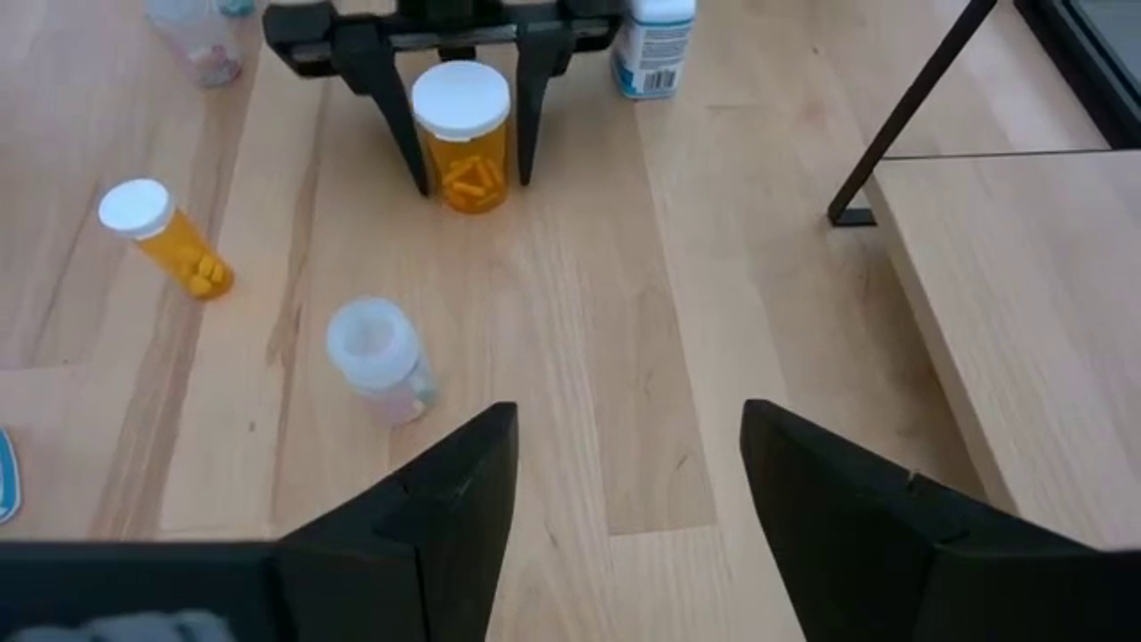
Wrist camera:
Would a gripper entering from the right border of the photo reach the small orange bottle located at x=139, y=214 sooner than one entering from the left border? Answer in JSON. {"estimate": "no"}
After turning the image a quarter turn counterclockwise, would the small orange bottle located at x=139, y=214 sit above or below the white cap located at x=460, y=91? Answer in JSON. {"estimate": "below"}
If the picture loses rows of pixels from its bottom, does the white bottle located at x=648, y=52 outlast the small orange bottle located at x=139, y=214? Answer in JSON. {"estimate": "yes"}
